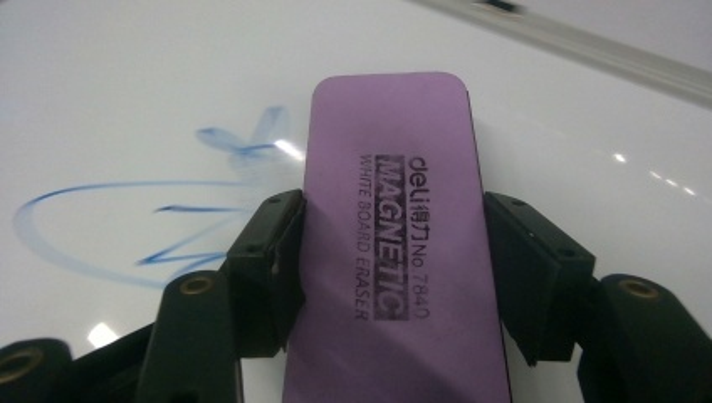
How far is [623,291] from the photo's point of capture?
62 millimetres

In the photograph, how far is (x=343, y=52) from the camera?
0.537 ft

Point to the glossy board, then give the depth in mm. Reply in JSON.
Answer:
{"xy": [126, 83], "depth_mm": 167}

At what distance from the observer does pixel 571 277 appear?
6.4cm

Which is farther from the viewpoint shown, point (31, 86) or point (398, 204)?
point (31, 86)

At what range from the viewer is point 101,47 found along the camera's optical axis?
17.9 cm

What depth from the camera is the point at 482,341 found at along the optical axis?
0.074 m

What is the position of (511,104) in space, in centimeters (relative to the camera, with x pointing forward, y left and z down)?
(14.5, -6.2, -3.8)

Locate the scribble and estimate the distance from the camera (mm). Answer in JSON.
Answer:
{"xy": [178, 209], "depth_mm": 136}

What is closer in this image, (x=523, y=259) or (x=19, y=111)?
(x=523, y=259)

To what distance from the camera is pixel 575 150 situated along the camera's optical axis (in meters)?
0.135

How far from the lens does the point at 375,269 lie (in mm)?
81

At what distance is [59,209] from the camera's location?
0.461 feet

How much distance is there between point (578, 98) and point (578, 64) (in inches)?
0.71

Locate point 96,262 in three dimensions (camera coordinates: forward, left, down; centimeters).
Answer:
(13.0, 9.3, 2.2)

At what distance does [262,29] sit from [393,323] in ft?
0.509

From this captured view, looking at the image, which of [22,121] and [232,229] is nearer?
[232,229]

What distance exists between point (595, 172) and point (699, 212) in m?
0.033

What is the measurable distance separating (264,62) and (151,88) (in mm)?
52
